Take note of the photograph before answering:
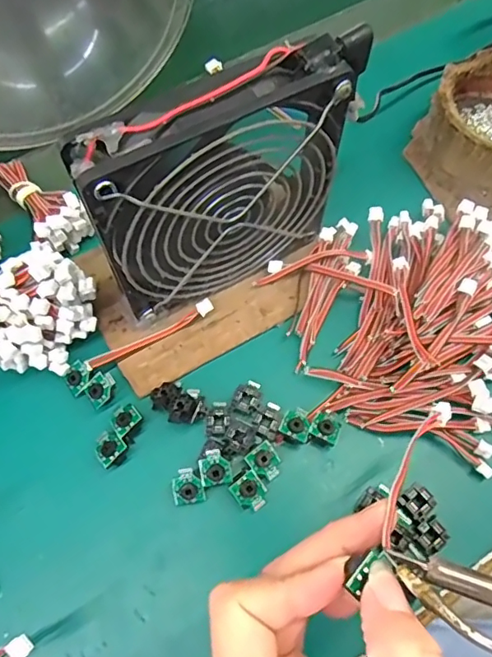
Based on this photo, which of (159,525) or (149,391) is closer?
(159,525)

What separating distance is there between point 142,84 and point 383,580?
0.323m

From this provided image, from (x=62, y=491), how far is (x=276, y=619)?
0.461 feet

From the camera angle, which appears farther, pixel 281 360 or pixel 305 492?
pixel 281 360

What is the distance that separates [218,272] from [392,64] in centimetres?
24.2

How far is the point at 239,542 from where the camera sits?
250mm

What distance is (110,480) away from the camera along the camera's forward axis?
25.9 centimetres

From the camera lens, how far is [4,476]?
0.859 ft

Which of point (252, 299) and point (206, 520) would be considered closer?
point (206, 520)

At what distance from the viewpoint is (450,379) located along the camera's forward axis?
0.906 feet

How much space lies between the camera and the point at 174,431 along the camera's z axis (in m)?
0.269

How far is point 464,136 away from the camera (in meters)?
0.309

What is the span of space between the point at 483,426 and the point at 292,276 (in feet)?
0.429

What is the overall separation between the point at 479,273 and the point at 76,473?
238 mm

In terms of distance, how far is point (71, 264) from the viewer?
0.271 metres

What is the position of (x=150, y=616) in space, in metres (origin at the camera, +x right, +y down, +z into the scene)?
(-0.044, 0.132, 0.241)

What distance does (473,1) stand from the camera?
1.360 ft

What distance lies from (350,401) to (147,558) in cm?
12.6

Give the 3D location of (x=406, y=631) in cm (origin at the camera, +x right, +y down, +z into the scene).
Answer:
(4.5, 8.4, 14.6)

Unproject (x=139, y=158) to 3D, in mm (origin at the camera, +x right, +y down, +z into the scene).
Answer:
(-39, -63, 194)

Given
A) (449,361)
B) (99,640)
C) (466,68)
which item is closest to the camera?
(99,640)

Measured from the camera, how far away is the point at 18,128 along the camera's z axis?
0.325 meters

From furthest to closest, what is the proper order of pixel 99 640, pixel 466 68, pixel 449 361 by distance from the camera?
pixel 466 68 → pixel 449 361 → pixel 99 640
